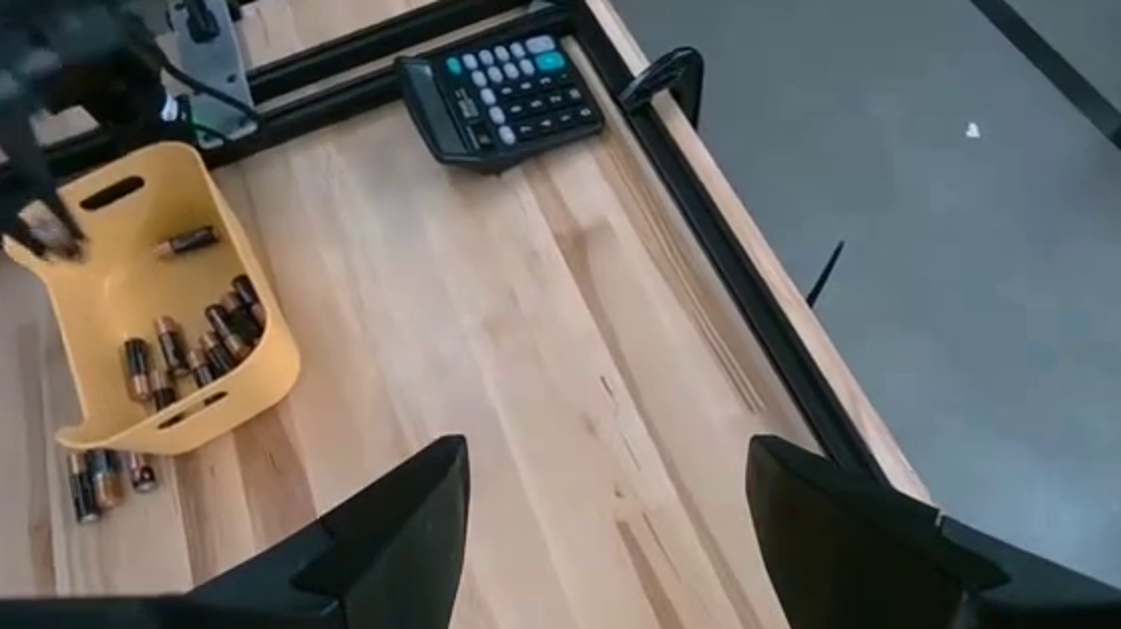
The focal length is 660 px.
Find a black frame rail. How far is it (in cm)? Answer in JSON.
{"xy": [336, 57], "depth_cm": 56.8}
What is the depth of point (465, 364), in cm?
46.1
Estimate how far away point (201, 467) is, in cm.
44.8
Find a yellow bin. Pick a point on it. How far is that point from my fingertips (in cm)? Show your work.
Where the fingertips would meet: at (621, 461), depth: about 10.9 cm
Yellow bin: at (127, 288), depth: about 50.8 cm
Forward = object depth - fingertip depth = 50.8 - 10.9 = 39.9 cm
Right of the fingertips: about -34.8 cm
Down from the fingertips: about -6.7 cm
Straight-line distance = sqrt(forward^2 + right^2 + down^2) = sqrt(39.9^2 + (-34.8)^2 + (-6.7)^2) = 53.4 cm
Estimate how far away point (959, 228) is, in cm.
141.5
